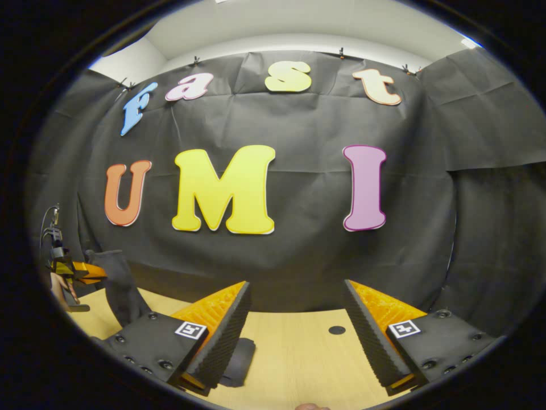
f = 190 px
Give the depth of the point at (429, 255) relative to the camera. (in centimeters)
52.6 centimeters
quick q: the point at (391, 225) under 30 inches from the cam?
yes
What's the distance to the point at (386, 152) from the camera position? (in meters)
0.588 meters
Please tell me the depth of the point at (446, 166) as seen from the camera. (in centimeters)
54.0 centimeters
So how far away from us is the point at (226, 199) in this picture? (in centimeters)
61.3 centimeters
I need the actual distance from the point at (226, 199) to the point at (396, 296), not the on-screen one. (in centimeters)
82.2 centimeters
